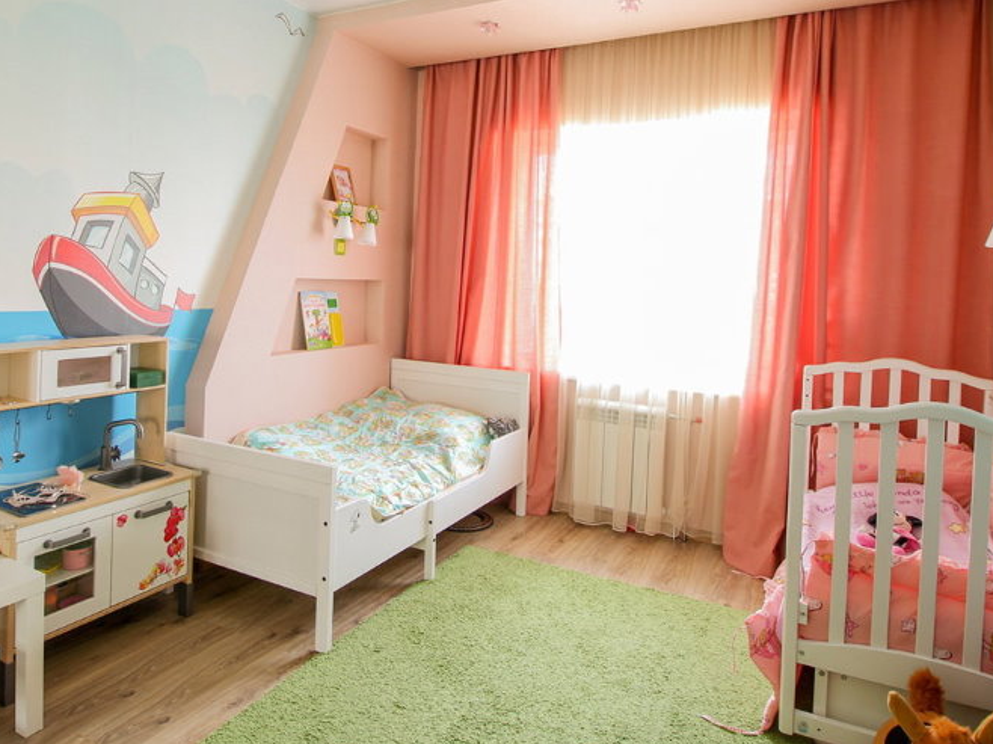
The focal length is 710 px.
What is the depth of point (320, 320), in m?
4.098
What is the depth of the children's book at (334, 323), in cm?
426.2
